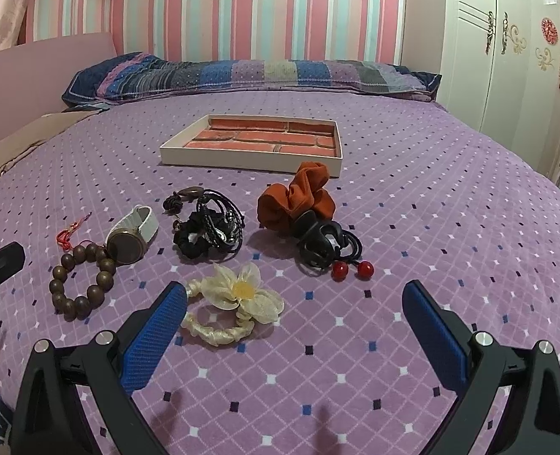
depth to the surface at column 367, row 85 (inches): 45.5
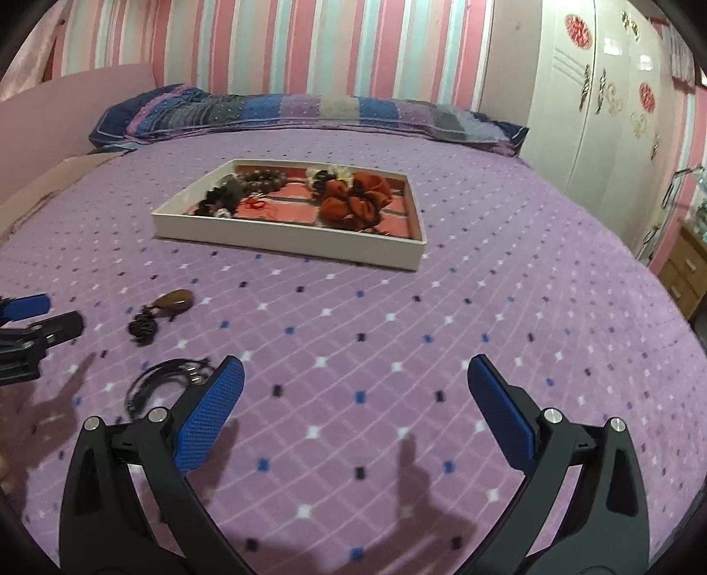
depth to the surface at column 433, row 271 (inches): 11.3
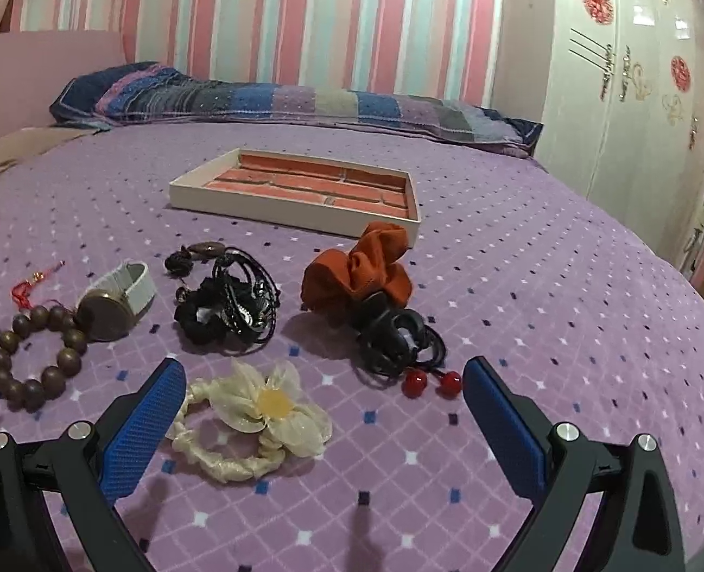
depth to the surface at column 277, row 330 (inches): 9.7
